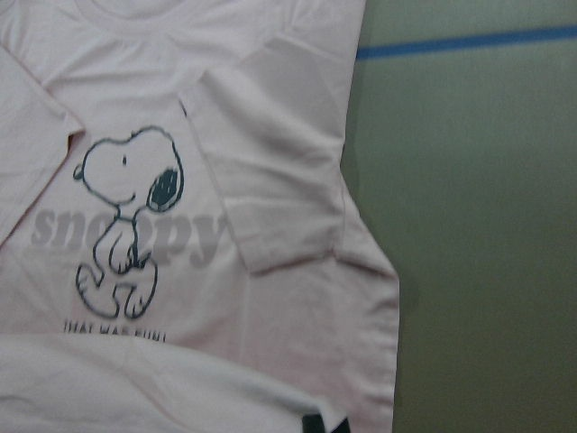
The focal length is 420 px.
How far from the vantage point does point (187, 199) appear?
36.1cm

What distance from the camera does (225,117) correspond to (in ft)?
1.173

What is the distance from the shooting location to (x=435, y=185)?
1.004ft

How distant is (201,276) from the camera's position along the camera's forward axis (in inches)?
13.64

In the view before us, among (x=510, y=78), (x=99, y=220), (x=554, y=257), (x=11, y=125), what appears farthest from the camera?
(x=11, y=125)

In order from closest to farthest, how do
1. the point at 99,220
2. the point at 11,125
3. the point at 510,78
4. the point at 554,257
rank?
the point at 554,257 → the point at 510,78 → the point at 99,220 → the point at 11,125

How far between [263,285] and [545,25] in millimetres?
284

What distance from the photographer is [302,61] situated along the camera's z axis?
1.130 feet

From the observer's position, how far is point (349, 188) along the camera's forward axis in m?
0.324

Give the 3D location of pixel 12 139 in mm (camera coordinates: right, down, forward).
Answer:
(-282, -77, 422)

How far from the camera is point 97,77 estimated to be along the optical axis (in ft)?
1.330

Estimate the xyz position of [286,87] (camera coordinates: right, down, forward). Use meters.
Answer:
(-0.003, -0.105, 0.345)

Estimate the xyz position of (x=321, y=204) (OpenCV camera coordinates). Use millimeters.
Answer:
(25, -8, 324)

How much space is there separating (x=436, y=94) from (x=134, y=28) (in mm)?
289

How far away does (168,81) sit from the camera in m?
0.383

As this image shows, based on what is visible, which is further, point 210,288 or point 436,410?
point 210,288

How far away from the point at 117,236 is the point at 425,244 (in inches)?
10.38

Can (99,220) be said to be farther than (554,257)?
Yes

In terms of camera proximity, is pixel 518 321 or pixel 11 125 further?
pixel 11 125

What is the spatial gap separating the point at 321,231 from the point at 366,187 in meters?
0.048

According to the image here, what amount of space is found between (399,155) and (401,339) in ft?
0.445

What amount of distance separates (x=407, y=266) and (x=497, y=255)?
6.1cm

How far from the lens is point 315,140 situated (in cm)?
33.3
